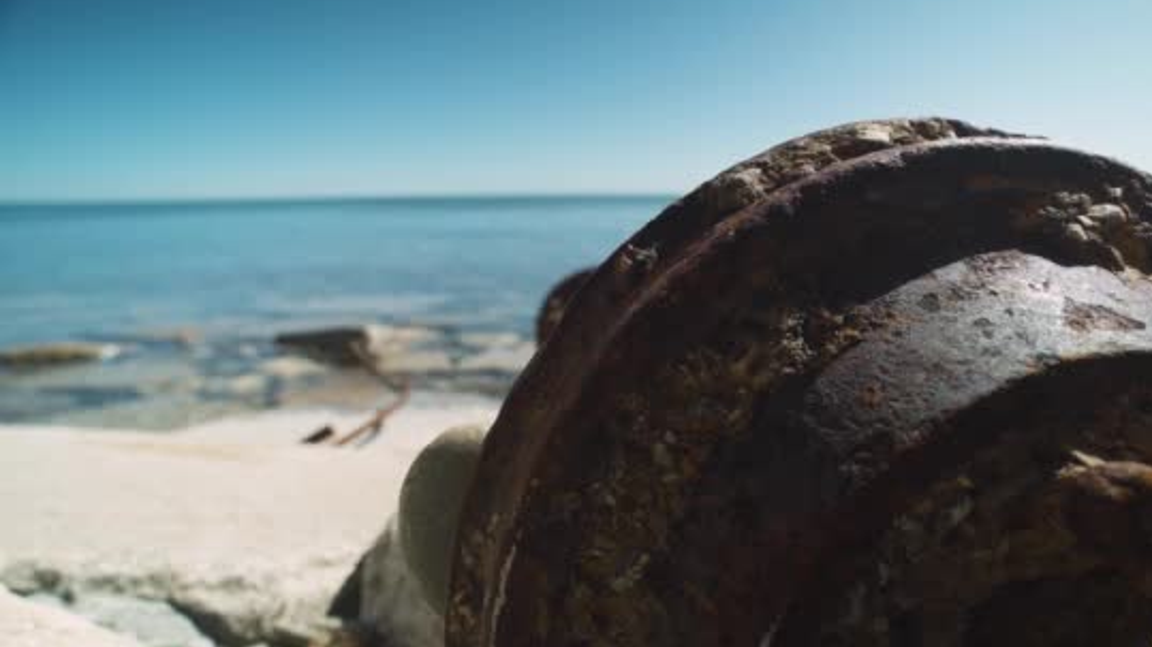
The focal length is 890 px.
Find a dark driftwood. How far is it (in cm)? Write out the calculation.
Location: (383, 411)
Edge pixels: (351, 443), (387, 376)
Apparent size = sqrt((387 - 351)^2 + (443 - 376)^2) = 76 px
Actual size: about 16.0 cm
Distance = focal length * actual size / apparent size = 890 * 16.0 / 76 = 187.4 cm
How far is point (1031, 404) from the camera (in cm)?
54.1
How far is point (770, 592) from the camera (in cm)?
53.4
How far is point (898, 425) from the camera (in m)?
0.537
